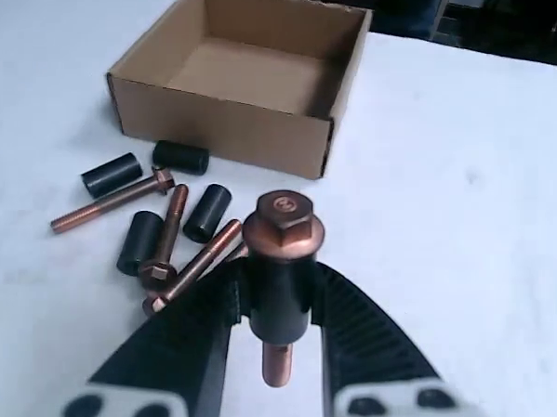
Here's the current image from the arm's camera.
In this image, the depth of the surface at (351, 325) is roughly 4.1 in.
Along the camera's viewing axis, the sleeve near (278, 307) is 5.0 in out.
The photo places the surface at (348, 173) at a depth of 11.7 in.
